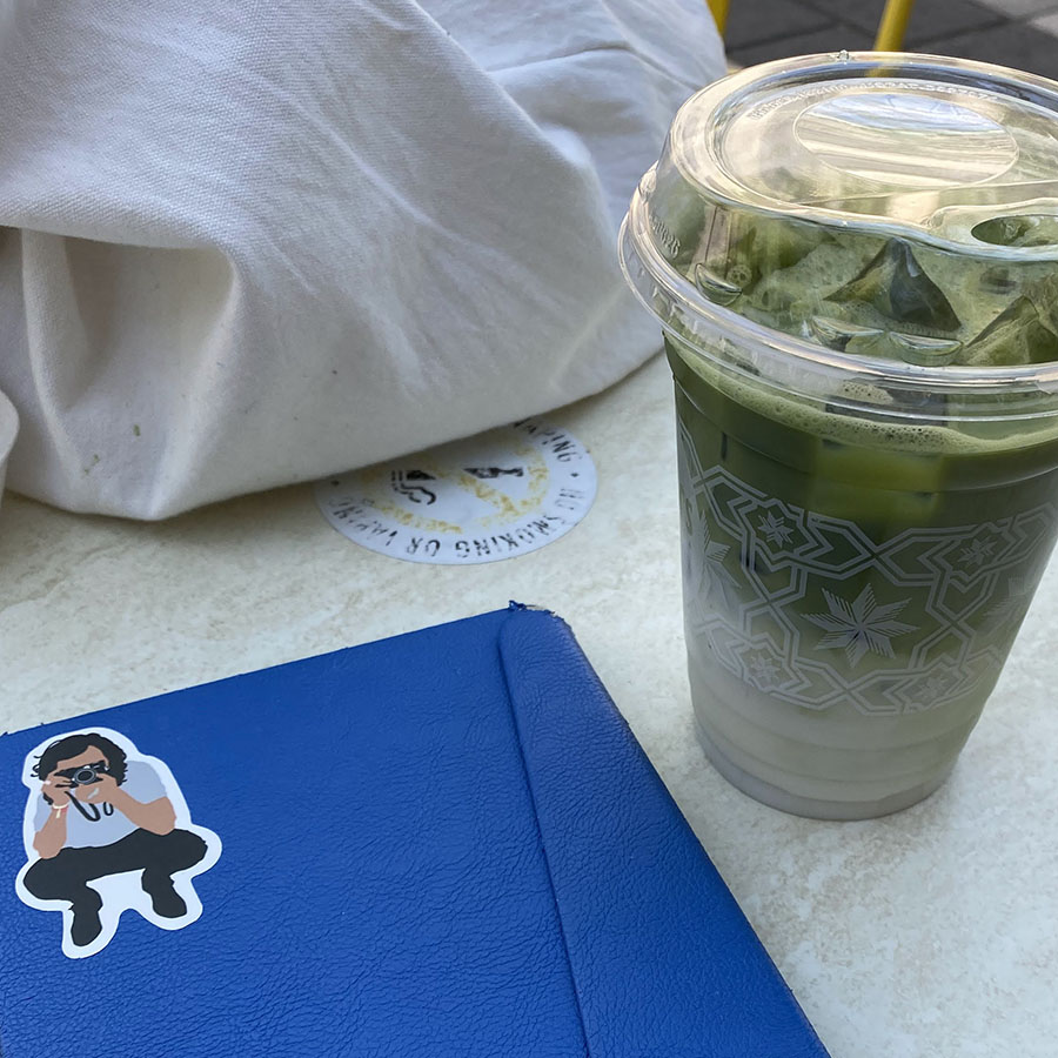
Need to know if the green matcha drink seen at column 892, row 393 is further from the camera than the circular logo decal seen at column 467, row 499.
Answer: no
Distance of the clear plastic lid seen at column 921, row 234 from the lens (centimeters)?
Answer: It's 30.3cm away.
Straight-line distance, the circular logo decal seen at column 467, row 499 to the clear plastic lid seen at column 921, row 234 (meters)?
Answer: That's roughly 0.176m.
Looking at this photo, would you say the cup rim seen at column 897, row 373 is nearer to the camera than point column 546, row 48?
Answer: yes
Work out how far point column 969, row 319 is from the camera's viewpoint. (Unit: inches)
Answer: Its depth is about 11.9in.
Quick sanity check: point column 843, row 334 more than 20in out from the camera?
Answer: no
